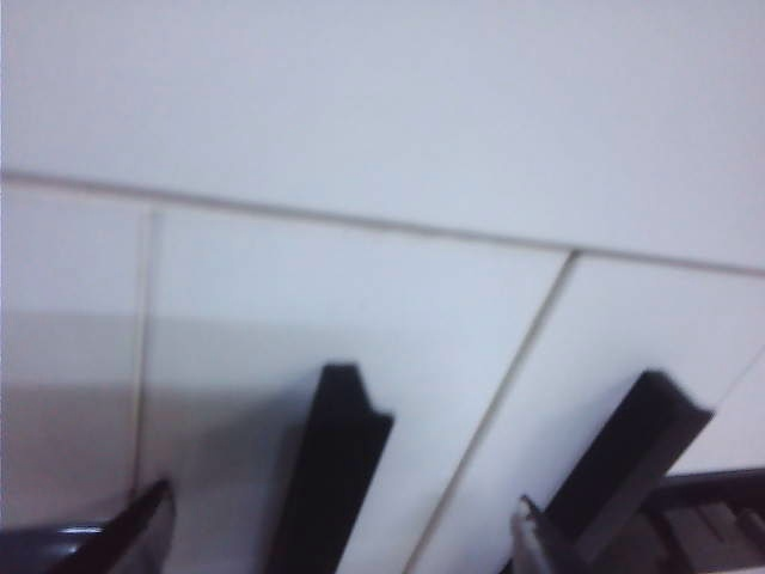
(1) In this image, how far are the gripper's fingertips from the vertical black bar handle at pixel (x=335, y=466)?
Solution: 0.008 m
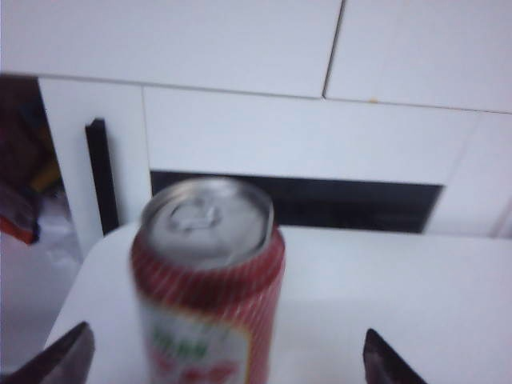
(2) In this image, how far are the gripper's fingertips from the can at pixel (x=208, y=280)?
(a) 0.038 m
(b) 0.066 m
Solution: a
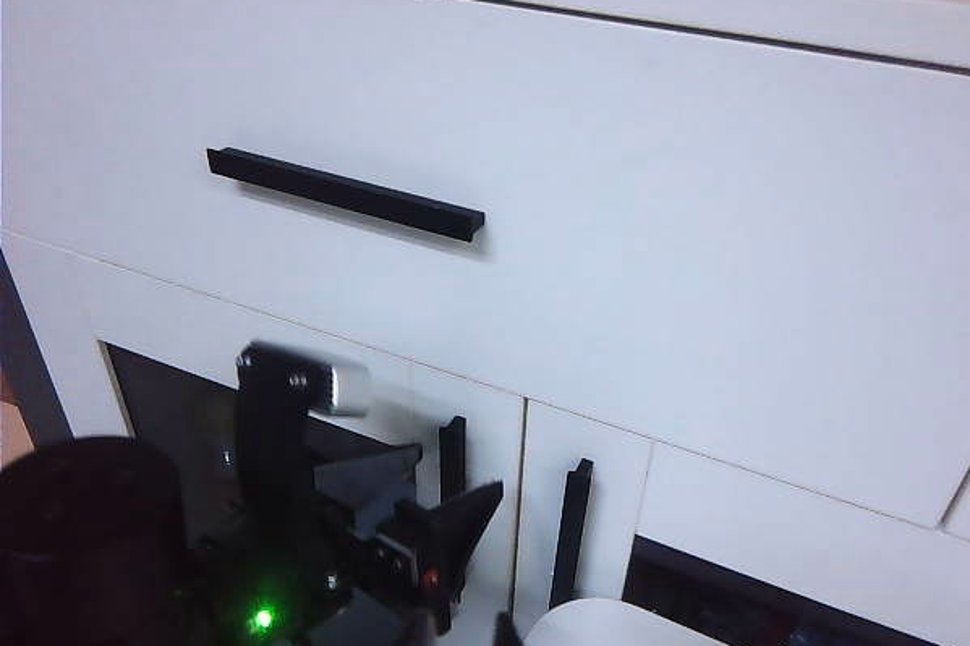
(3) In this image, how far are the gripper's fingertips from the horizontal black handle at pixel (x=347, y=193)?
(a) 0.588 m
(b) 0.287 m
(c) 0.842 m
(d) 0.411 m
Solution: b
